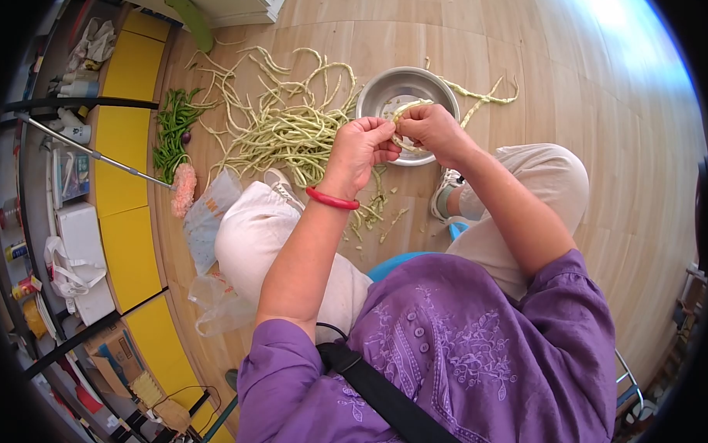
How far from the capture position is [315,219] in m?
0.29

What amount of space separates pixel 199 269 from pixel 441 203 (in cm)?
90.2

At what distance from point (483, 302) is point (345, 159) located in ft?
0.82

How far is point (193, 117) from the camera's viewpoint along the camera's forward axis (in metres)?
0.79

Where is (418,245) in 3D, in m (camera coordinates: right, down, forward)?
(0.210, 0.077, 0.748)

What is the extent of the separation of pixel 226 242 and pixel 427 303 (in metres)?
0.30

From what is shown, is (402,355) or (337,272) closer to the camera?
(402,355)

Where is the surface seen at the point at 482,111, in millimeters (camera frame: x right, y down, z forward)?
(408, -343, 612)

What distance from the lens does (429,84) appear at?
585mm

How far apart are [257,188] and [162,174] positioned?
2.613 feet

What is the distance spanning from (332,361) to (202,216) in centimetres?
77.1

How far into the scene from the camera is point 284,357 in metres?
0.22

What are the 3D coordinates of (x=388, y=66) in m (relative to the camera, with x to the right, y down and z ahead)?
(0.112, -0.484, 0.629)

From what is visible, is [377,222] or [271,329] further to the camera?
[377,222]

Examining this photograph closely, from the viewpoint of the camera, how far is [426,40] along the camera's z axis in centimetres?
58.6

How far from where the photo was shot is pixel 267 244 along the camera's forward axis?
0.34m

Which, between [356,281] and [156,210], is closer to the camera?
[356,281]

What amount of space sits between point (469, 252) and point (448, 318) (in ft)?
0.52

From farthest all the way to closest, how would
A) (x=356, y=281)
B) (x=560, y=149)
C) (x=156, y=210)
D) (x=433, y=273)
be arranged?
(x=156, y=210), (x=356, y=281), (x=433, y=273), (x=560, y=149)

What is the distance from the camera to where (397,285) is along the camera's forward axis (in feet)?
1.37

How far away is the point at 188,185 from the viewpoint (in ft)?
2.51

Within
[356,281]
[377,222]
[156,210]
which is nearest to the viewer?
[356,281]

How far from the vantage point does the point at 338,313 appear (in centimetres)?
38.0
